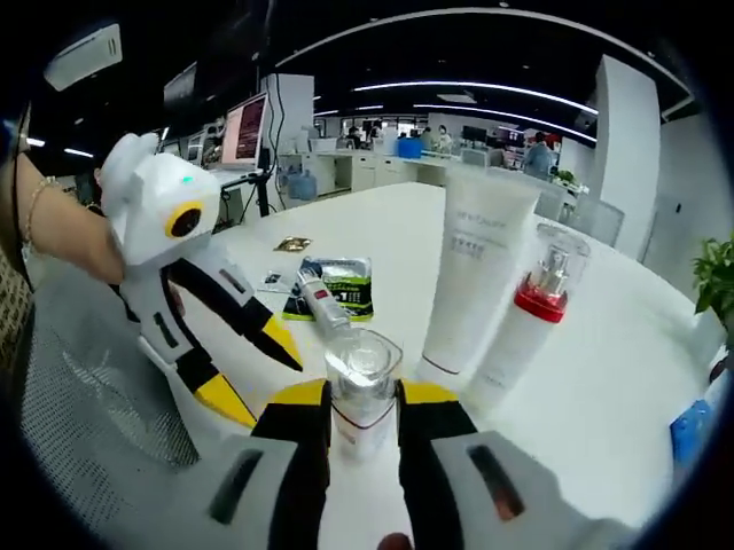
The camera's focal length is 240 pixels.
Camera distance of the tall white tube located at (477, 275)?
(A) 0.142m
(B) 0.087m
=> (A) 0.142m
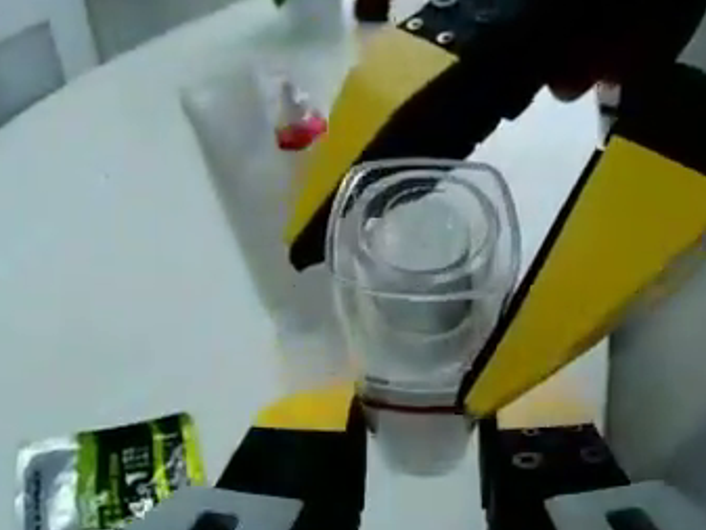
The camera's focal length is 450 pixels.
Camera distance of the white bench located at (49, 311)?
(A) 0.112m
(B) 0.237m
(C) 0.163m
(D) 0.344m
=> (D) 0.344m
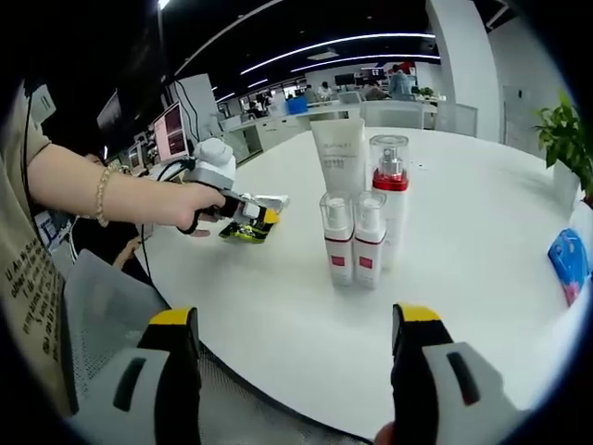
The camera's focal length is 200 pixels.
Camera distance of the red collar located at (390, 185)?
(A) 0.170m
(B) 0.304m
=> (A) 0.170m
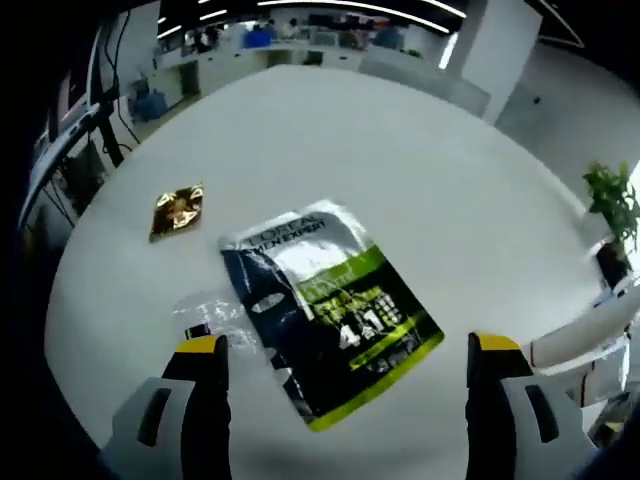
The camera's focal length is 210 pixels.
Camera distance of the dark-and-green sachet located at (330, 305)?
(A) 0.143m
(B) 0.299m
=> (A) 0.143m
